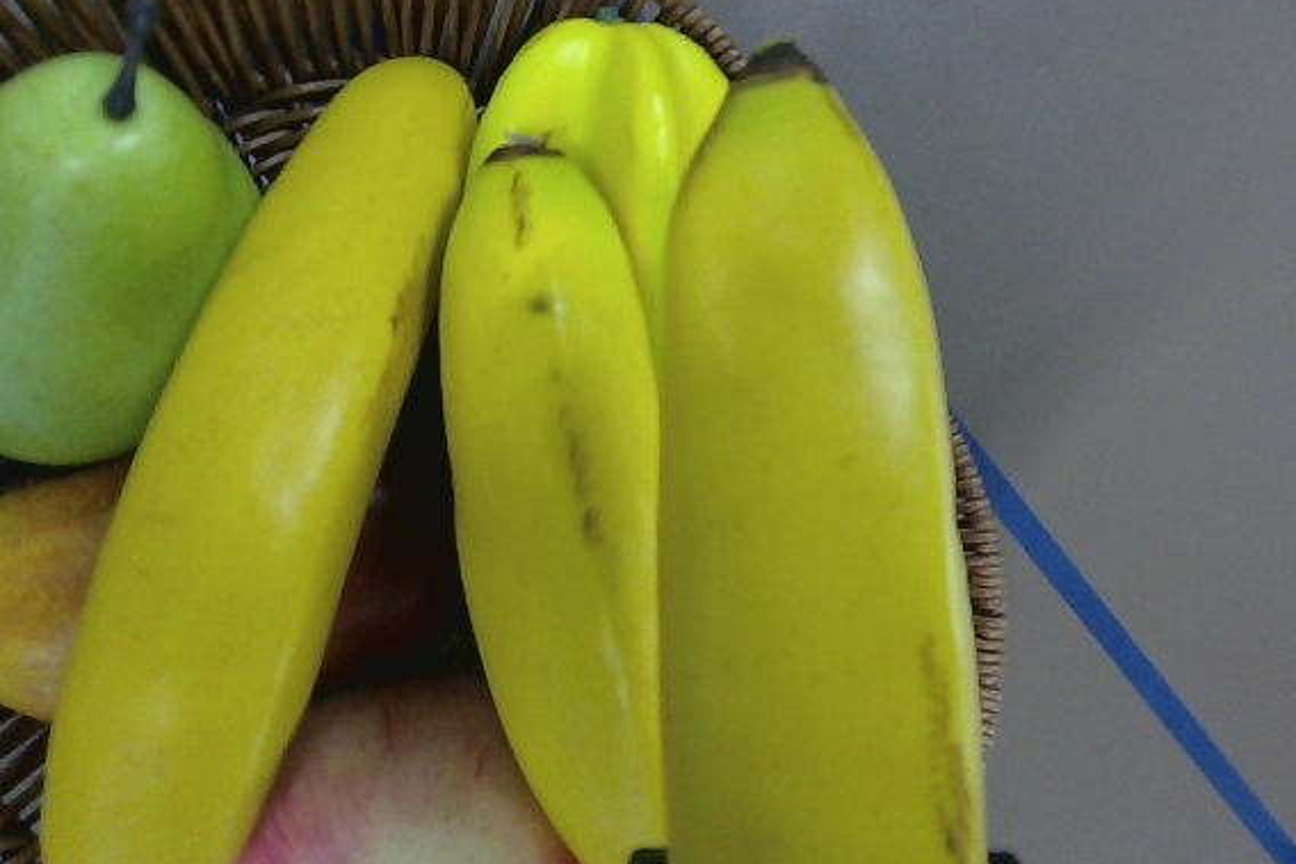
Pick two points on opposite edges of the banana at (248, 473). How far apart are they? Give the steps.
Actual size ≈ 3.8 cm
Edges: (145, 440), (364, 511)
Size in pixels = √((364 - 145)² + (511 - 440)²) = 230 px
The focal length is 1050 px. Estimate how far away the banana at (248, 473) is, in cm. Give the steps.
Depth = focal length · actual size / size in pixels = 1050 · 3.8 / 230 = 17.3 cm
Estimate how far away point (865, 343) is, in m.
0.132
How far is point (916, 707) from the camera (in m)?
0.127
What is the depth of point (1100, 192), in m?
0.345
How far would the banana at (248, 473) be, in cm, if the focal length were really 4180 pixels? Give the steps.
Depth = focal length · actual size / size in pixels = 4180 · 3.8 / 230 = 69.1 cm
